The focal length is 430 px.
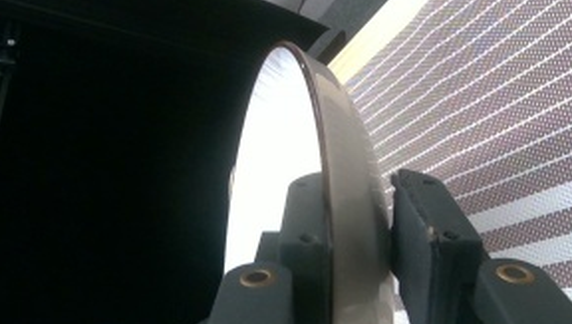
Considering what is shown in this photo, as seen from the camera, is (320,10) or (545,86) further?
(320,10)

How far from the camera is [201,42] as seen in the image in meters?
1.368

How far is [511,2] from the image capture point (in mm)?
231

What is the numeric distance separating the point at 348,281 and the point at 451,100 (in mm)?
211

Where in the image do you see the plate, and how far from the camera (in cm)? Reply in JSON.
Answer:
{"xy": [275, 134], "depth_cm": 21.0}

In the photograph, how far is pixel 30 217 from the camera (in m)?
1.164

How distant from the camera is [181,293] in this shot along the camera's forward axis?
127.0 cm

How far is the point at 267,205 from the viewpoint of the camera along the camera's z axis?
219 mm

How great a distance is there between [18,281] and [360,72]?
1094 millimetres

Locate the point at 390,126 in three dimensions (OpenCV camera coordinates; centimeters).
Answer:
(7.7, -2.6, 31.5)

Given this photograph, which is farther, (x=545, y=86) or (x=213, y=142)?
(x=213, y=142)

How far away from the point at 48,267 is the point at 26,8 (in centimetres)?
70.1

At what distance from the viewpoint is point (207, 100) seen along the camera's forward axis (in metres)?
1.489

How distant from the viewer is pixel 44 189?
1201mm

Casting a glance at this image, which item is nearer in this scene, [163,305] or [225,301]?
[225,301]

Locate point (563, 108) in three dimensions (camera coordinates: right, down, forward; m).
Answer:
(0.132, -0.026, 0.194)

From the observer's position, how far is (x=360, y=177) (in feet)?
0.315

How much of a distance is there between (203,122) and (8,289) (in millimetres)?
701
